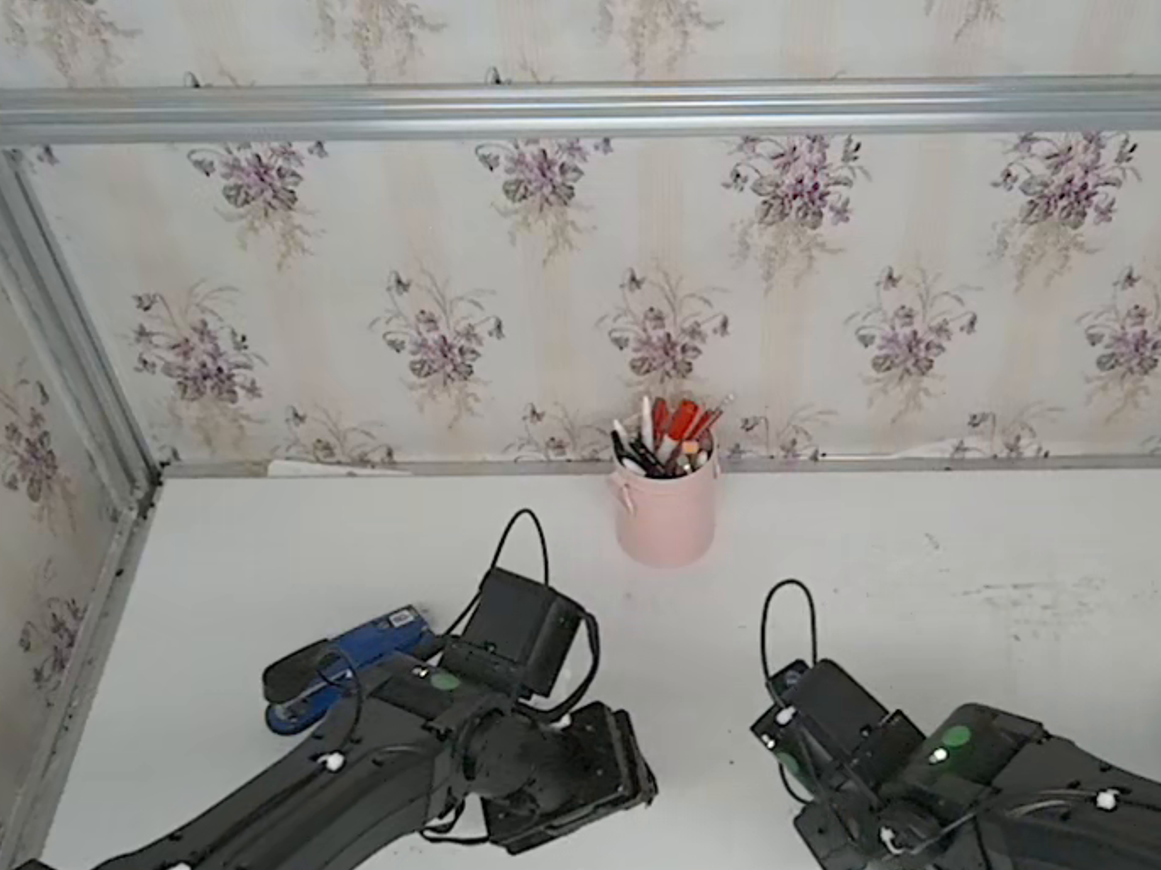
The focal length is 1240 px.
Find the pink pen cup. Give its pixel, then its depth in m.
(662, 522), 1.140 m
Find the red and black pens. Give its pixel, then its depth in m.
(669, 440), 1.110 m
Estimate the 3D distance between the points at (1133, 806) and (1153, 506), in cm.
75.6
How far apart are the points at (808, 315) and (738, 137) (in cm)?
18.4
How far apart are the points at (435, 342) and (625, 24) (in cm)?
34.8
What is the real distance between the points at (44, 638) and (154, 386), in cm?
25.8
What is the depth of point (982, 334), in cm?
117.1
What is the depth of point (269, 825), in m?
0.53
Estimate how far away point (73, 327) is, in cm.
110.1
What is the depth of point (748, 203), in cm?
106.5
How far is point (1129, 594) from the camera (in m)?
1.14
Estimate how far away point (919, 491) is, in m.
1.23
